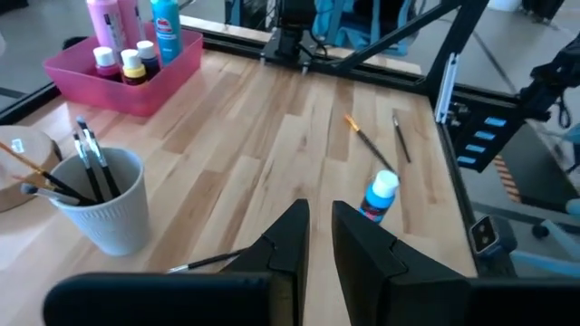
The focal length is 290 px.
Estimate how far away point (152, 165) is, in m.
0.445
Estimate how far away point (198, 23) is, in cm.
85.0
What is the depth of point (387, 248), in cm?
6.7
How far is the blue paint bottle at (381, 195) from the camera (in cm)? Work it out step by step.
Real size ≈ 3.3 cm
Endpoints: (368, 187), (392, 202)
Size in the image = √((392 − 368)² + (202 − 187)²) = 28 px
Depth = focal length × real size ÷ size in the image = 290 × 3.3 ÷ 28 = 34.2 cm
